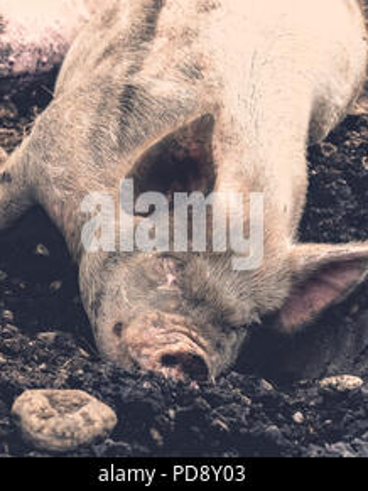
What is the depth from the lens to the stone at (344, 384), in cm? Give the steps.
Opposite edges: (318, 383), (363, 383)
Physical size across the view ~ 19.3 cm
Size in pixels = 363 - 318 = 45 px
Focal length ~ 980 px
Distance from the camera = focal length * physical size / size in pixels = 980 * 19.3 / 45 = 420.3 cm
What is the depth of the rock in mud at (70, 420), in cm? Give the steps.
Opposite edges: (12, 415), (116, 415)
Physical size across the view ~ 39.9 cm
Size in pixels = 116 - 12 = 104 px
Distance from the camera = focal length * physical size / size in pixels = 980 * 39.9 / 104 = 376.0 cm
